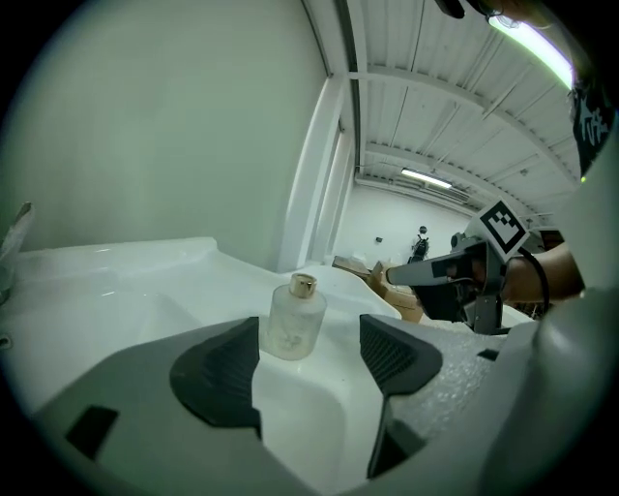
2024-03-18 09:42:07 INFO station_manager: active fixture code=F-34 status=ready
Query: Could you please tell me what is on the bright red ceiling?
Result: The ceiling is white, with lights.
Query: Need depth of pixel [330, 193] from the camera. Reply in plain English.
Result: Pixel [330, 193] sits about 221.2 cm away.
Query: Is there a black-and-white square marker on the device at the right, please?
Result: Yes, there is a black-and-white square marker on it.
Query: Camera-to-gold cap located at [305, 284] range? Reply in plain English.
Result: Depth: 15.7 cm.
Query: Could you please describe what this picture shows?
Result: A fisheye view shows a gripper's dark jaws on either side of a small bottle on a glossy white surface, with another handheld device and a white-ceilinged room in the background.
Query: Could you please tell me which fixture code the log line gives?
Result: The log line gives the fixture code F-34.
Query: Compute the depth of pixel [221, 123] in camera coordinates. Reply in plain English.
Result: I'd estimate 41.9 cm.
